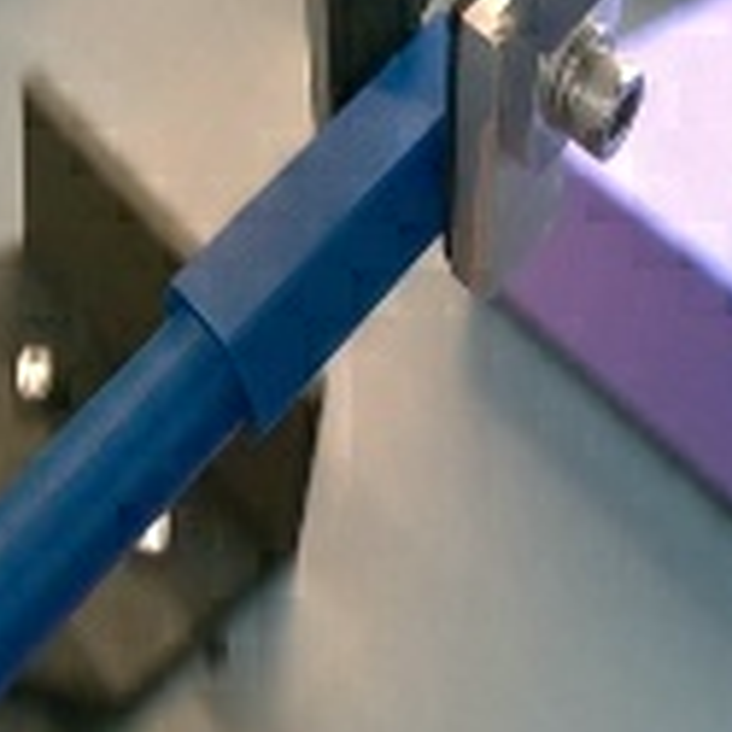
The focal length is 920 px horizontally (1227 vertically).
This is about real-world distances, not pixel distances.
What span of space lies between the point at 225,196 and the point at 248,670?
0.506 ft

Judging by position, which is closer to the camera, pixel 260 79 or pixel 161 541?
pixel 161 541

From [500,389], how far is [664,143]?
0.085 m

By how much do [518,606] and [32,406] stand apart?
0.137 m

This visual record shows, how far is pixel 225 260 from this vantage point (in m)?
0.134

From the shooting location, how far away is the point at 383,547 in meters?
0.253

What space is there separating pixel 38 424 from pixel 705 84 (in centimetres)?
25.5

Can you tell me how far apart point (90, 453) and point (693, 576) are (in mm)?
200

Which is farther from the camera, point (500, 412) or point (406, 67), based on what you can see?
point (500, 412)

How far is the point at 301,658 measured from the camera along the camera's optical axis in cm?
22.7

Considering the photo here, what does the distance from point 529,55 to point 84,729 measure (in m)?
0.150

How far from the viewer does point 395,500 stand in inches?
10.38

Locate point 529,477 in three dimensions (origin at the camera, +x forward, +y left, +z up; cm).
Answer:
(28.0, -5.0, -2.6)

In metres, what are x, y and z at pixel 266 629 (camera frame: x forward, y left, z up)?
(0.230, 0.025, -0.050)

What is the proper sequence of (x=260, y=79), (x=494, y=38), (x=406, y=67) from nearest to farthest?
1. (x=494, y=38)
2. (x=406, y=67)
3. (x=260, y=79)

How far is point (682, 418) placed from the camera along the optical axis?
28.9 cm

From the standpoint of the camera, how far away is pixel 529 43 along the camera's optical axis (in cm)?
12.1

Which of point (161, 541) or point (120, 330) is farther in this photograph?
point (120, 330)

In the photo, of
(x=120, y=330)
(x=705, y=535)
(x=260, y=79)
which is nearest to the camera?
(x=120, y=330)

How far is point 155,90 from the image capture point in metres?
0.367

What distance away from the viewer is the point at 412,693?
227 mm

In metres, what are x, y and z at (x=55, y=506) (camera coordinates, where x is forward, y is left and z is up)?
(0.125, 0.042, -0.014)

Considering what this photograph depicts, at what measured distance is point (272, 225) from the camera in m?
0.136
